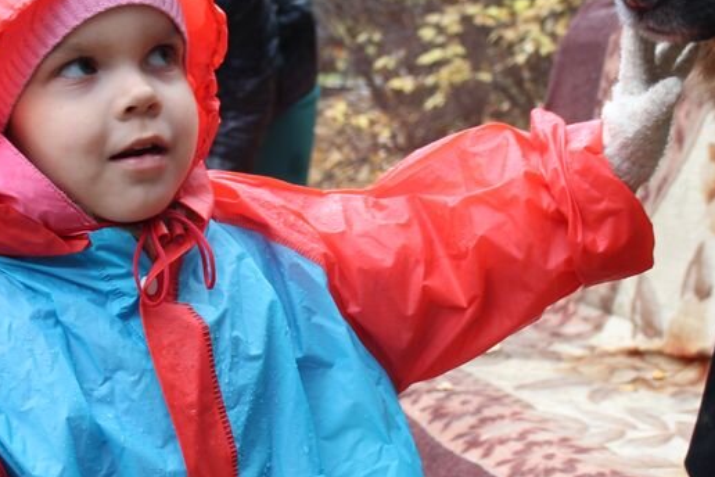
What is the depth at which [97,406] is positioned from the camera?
5.36 ft

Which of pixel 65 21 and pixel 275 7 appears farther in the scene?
pixel 275 7

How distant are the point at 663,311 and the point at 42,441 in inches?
127

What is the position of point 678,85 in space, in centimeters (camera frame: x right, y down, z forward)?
(57, -27, 220)

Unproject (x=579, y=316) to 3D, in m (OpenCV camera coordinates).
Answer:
(0.88, 0.31, 4.89)

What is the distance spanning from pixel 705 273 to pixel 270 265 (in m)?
2.73

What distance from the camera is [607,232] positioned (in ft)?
6.85

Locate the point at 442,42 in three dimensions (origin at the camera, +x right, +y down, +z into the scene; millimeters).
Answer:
(587, -1351, 8554)

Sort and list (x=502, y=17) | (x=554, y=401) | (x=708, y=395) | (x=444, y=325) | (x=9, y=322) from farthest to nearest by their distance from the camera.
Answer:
1. (x=502, y=17)
2. (x=554, y=401)
3. (x=708, y=395)
4. (x=444, y=325)
5. (x=9, y=322)

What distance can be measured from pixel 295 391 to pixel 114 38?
561 mm

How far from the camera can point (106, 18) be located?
1.73 m

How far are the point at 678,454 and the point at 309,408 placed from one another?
183 cm

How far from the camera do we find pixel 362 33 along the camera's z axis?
9.68 meters

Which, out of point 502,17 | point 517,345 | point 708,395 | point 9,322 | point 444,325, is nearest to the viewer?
point 9,322

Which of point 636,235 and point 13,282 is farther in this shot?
point 636,235

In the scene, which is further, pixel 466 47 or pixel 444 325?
pixel 466 47

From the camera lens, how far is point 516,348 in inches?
179

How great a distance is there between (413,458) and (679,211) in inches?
115

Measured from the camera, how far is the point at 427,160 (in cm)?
221

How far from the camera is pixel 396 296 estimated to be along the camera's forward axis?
2.03m

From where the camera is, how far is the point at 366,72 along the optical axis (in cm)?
987

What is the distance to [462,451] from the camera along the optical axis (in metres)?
3.43

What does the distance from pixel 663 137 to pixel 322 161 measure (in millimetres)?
9262
